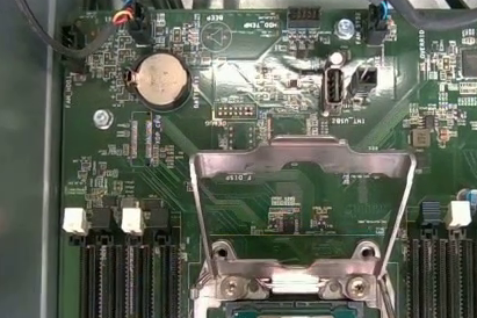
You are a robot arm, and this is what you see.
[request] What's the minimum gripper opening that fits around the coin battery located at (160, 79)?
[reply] 2.2 cm.
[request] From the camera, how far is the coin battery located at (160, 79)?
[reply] 17.4 cm.
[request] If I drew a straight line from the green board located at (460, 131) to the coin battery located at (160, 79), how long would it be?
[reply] 11.7 cm.
